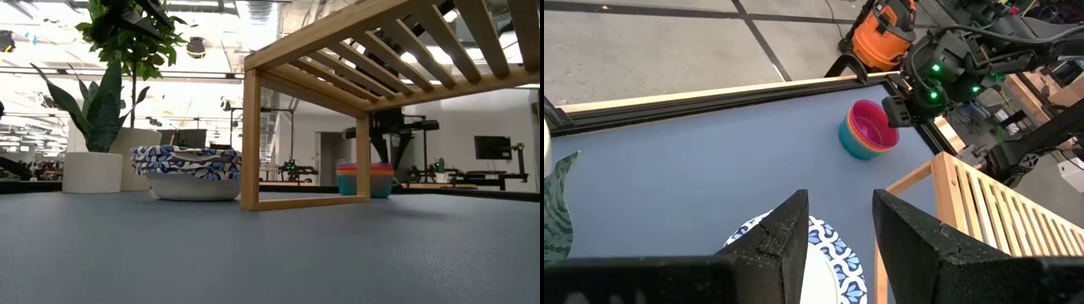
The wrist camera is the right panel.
From the fingertips, the distance to the white bowl at (831, 254) comes to 28.5 centimeters.
